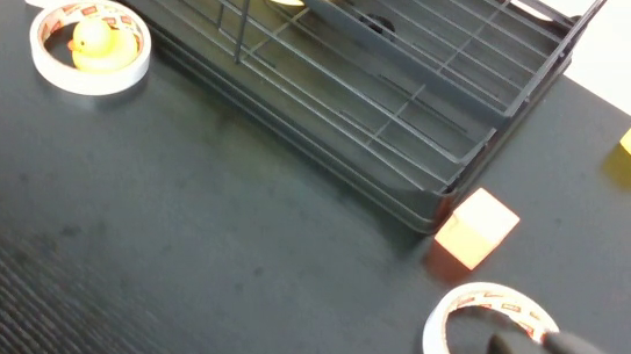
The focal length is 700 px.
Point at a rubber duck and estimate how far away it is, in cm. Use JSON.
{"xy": [100, 48], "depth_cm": 54.3}
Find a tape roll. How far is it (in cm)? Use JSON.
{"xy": [66, 77], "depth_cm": 54.2}
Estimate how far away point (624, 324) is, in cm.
52.3
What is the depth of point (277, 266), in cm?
49.2
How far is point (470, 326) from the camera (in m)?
0.492
